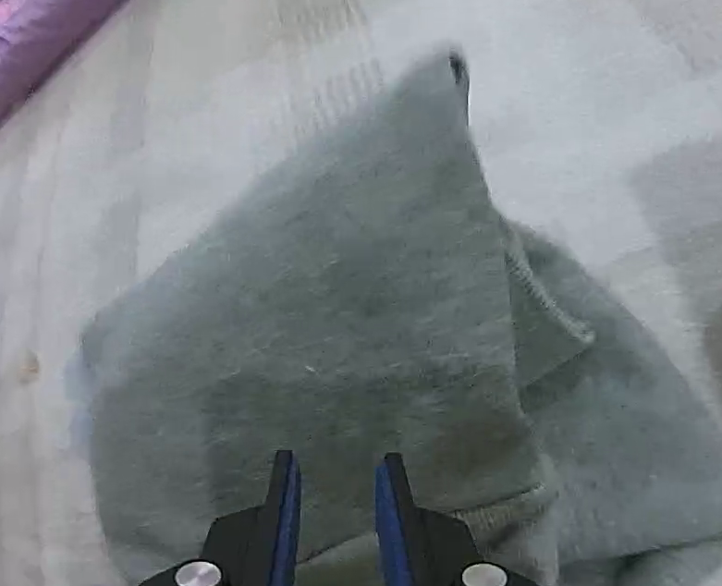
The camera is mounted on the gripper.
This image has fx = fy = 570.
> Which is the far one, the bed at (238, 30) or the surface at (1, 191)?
the surface at (1, 191)
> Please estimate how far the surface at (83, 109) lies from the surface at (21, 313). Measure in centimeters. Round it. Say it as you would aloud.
twenty-three centimetres
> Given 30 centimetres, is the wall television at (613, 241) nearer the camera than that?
not in this picture
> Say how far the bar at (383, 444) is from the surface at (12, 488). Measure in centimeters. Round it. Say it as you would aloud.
not in this picture
